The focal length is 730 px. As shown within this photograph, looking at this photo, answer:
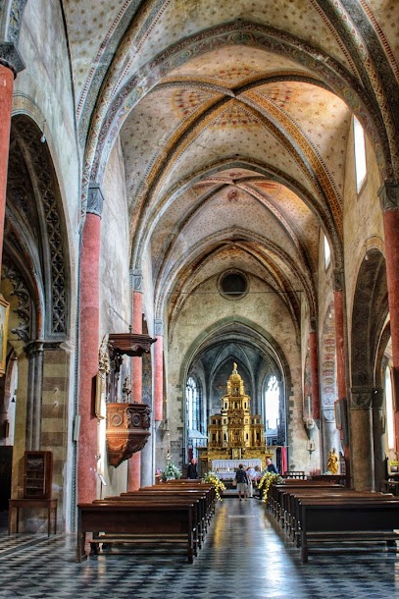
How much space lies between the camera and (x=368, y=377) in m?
21.1

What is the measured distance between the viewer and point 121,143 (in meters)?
21.6

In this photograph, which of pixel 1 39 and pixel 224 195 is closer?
pixel 1 39

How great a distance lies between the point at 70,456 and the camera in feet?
46.7

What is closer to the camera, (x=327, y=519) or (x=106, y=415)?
(x=327, y=519)

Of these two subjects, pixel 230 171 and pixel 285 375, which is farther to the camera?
pixel 285 375

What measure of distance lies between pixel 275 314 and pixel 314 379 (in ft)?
29.3

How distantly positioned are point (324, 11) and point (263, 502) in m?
16.9

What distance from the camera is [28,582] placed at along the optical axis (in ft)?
27.8

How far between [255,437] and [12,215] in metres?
28.5

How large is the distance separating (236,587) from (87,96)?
10.9 metres

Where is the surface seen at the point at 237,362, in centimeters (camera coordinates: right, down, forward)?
(275, 454, 5227)

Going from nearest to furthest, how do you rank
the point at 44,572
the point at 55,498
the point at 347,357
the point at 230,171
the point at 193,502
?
the point at 44,572 < the point at 193,502 < the point at 55,498 < the point at 347,357 < the point at 230,171

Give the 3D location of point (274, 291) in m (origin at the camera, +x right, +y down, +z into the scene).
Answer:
(3.90, -0.43, 38.04)

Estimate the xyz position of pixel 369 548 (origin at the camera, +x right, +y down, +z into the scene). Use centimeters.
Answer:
(265, 389, 1135)

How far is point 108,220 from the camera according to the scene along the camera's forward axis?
19.1m

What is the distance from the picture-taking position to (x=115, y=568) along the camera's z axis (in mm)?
9664

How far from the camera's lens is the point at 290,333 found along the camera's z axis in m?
38.3

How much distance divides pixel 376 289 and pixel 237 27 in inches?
335

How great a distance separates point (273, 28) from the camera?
16.9 metres

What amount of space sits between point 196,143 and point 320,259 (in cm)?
823

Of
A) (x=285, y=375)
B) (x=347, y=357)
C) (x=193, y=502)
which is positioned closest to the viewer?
(x=193, y=502)

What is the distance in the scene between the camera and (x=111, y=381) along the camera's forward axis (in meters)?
18.1
